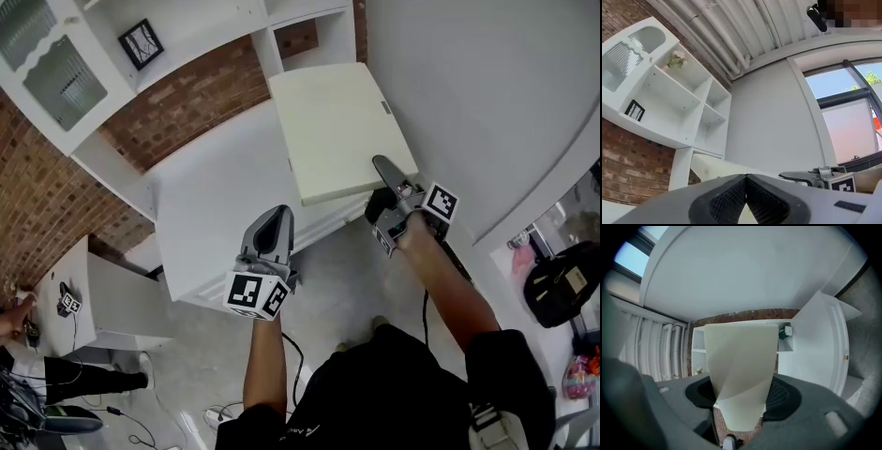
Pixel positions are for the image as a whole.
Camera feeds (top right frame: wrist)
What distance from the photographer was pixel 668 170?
57.4 centimetres

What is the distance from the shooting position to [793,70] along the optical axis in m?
1.27

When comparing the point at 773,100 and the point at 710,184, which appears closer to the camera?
the point at 710,184

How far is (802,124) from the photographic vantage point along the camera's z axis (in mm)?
863

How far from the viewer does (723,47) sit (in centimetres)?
145.1

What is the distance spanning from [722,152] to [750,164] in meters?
0.37

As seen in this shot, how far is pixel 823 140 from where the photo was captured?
2.209 ft

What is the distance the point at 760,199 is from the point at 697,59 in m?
1.56

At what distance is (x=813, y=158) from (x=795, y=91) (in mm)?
775

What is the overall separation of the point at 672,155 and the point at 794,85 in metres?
1.48

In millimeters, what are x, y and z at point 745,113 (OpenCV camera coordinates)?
(52, 25, 1313)

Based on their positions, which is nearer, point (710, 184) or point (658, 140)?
point (710, 184)

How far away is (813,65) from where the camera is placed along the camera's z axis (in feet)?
4.74

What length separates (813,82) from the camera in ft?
4.70

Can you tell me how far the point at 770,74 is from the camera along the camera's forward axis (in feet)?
4.94

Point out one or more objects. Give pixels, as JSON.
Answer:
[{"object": "board", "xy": [712, 167]}]

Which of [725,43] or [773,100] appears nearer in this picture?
[773,100]

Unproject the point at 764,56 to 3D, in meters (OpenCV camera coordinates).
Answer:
(0.381, -0.989, 1.623)
